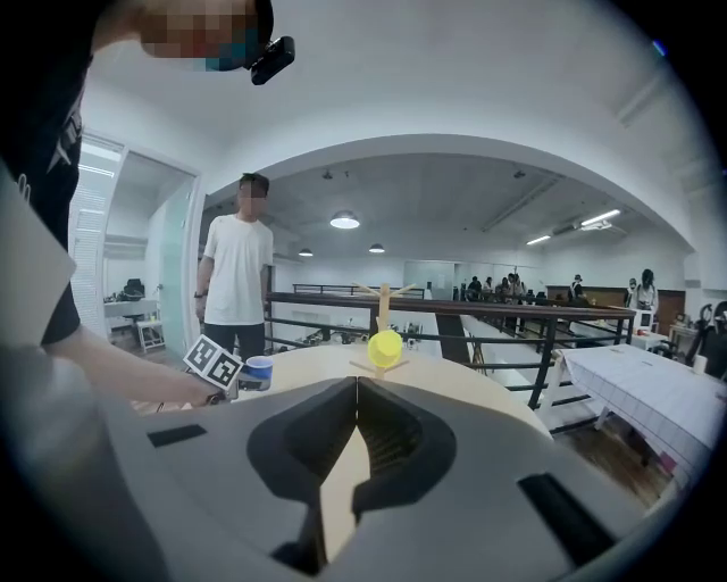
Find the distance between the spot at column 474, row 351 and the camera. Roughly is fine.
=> About 417 centimeters.
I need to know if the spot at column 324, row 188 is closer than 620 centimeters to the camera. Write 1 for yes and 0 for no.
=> 1
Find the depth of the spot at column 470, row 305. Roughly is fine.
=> About 95 centimeters.
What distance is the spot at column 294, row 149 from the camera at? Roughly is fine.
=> About 117 centimeters.
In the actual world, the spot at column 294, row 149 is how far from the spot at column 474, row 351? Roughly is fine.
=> About 561 centimeters.
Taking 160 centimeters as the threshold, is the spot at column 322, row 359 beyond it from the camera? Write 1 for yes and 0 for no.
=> 0
